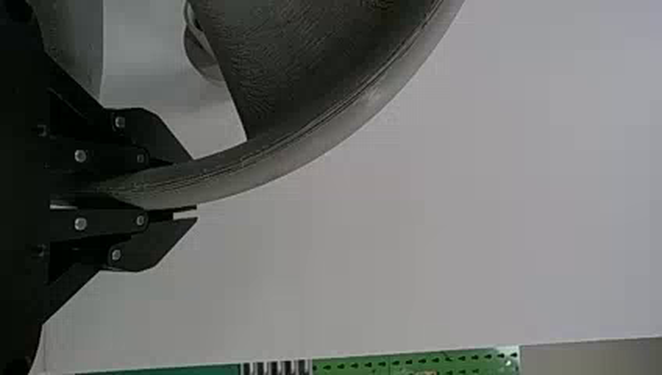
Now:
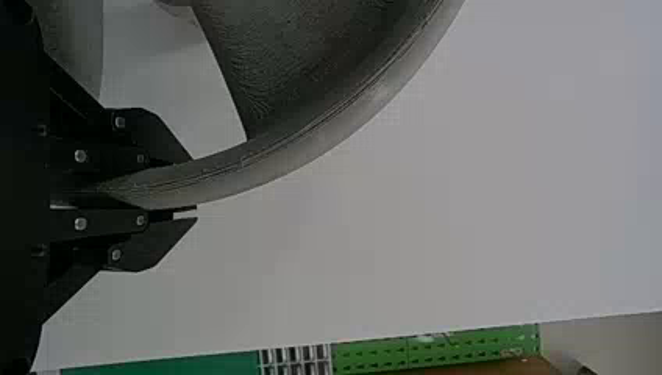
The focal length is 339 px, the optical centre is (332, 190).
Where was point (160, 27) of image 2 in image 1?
[191, 87]
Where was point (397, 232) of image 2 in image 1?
[378, 261]
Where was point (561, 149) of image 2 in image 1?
[512, 197]
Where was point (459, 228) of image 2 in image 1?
[430, 260]
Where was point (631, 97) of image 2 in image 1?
[566, 158]
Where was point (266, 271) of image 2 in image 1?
[265, 292]
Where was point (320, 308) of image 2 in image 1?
[311, 326]
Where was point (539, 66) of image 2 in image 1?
[493, 130]
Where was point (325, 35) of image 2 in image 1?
moved
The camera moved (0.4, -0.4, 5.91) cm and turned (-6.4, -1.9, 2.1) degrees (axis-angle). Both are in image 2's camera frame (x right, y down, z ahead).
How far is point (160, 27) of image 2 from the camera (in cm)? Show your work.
In image 1: (191, 87)
Lens distortion: small
Without the rotation = (191, 87) rotated by (6.4, 1.9, -2.1) degrees = (194, 51)
Disparity in x = 194 − 160 = 34 px
Pixels from centre = 194 − 332 = -138 px
Depth = (focal length × move right − pixels from centre × move ahead) ÷ disparity = (339 × 0.4 − (-138) × 5.91) ÷ 34 = (135.6 − (-815.58)) ÷ 34 = 951.18 ÷ 34 = 28.0 cm
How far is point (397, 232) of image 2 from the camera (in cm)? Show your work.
In image 1: (378, 261)
Lens distortion: small
Without the rotation = (378, 261) rotated by (6.4, 1.9, -2.1) degrees = (391, 221)
Disparity in y = 221 − 232 = -11 px
Pixels from centre = 221 − 190 = 31 px
Depth = (focal length × move down − pixels from centre × move ahead) ÷ disparity = (339 × (-0.4) − 31 × 5.91) ÷ (-11) = (-135.6 − 183.21) ÷ (-11) = -318.81 ÷ (-11) = 29.0 cm
